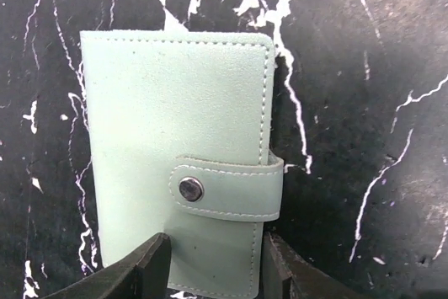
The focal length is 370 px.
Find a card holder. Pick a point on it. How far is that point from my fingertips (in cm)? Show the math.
Where the fingertips would meet: pixel (213, 241), depth ≈ 14.9 cm
Card holder: pixel (189, 173), depth ≈ 13.3 cm
Ahead = object depth - fingertip depth = 13.3 - 14.9 = -1.6 cm
Right of the fingertips ≈ -0.8 cm
Down from the fingertips ≈ -2.6 cm
Total distance = sqrt(ahead^2 + right^2 + down^2) = sqrt((-1.6)^2 + (-0.8)^2 + (-2.6)^2) = 3.2 cm
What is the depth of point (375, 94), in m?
0.122
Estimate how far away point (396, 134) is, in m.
0.123
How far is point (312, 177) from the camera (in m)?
0.138
